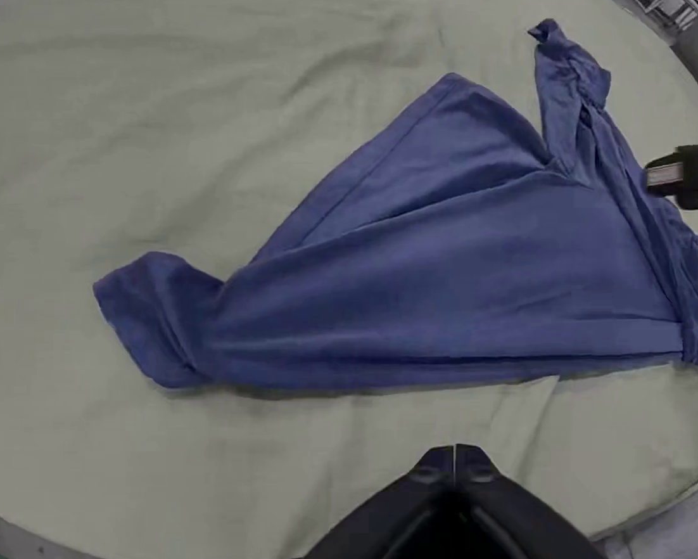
What depth would a depth sensor at the camera report for the surface at 339,12?
Answer:
34.0 centimeters
Along the viewing direction, how far away is the surface at 188,142?
Answer:
24.4 centimeters
depth from camera for the surface at 447,436
Answer:
19.4 centimeters
